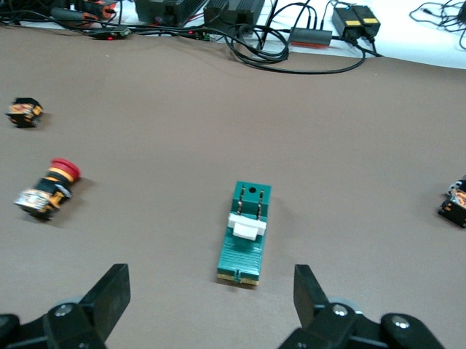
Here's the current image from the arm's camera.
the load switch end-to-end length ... 11 cm
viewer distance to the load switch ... 28 cm
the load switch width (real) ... 4 cm
